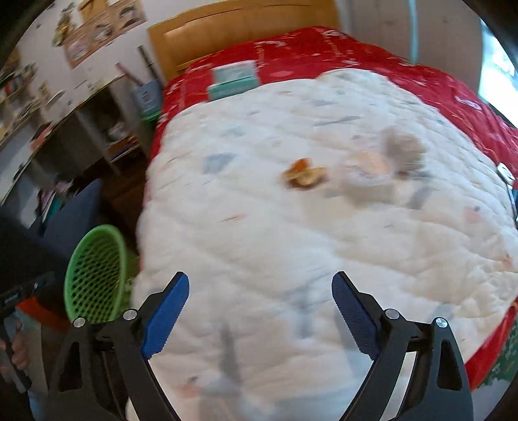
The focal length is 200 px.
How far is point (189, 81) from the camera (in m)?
0.802
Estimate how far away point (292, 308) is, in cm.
14.1
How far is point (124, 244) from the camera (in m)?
0.345
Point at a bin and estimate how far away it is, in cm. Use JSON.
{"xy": [94, 275], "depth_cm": 41.4}
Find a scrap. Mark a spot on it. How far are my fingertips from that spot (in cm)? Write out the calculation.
Where the fingertips would meet: pixel (260, 275), depth ≈ 12.9 cm
Scrap: pixel (304, 175), depth ≈ 22.6 cm
Ahead = object depth - fingertip depth = 22.6 - 12.9 = 9.7 cm
Right of the fingertips ≈ 5.3 cm
Down from the fingertips ≈ -8.9 cm
Total distance = √(ahead² + right² + down²) = √(9.7² + 5.3² + (-8.9)²) = 14.2 cm
